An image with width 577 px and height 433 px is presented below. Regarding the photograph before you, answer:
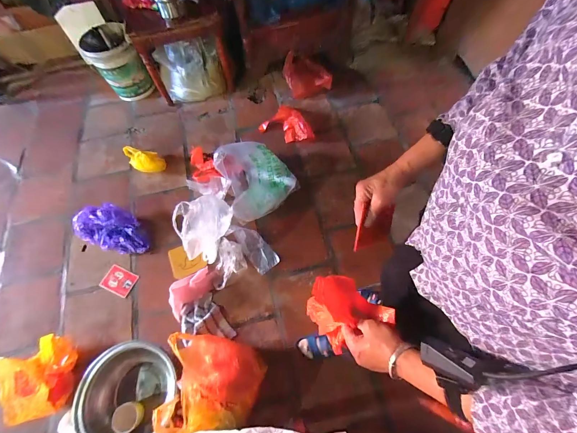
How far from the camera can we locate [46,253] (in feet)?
4.70

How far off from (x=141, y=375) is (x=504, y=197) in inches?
51.64

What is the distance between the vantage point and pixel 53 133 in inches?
67.48

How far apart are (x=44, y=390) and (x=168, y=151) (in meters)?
1.25

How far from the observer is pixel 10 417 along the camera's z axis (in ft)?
3.12

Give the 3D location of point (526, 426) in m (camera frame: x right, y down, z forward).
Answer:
(0.235, 0.207, 0.265)

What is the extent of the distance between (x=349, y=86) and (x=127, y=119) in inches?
60.69

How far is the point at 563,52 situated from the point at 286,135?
1.41 meters

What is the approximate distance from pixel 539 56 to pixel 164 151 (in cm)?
175.1

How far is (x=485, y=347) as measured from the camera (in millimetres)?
337

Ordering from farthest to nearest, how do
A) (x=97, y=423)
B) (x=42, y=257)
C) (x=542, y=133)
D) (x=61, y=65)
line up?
(x=61, y=65), (x=42, y=257), (x=97, y=423), (x=542, y=133)

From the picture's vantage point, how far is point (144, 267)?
1269 millimetres

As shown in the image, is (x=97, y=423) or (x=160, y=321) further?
(x=160, y=321)

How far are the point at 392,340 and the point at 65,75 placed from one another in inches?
103.02

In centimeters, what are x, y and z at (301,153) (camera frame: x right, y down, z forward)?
(7.6, -38.2, 162.5)

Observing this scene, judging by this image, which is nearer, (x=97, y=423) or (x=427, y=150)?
(x=427, y=150)

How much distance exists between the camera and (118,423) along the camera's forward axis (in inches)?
38.16

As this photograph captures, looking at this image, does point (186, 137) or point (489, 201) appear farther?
point (186, 137)

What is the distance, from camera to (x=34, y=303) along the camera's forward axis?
4.487ft

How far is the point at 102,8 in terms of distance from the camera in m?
1.48

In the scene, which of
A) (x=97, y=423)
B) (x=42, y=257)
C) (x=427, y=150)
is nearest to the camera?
(x=427, y=150)

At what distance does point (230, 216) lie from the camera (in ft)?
3.94

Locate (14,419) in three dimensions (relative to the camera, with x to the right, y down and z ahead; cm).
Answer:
(-96.4, 71.4, 94.6)
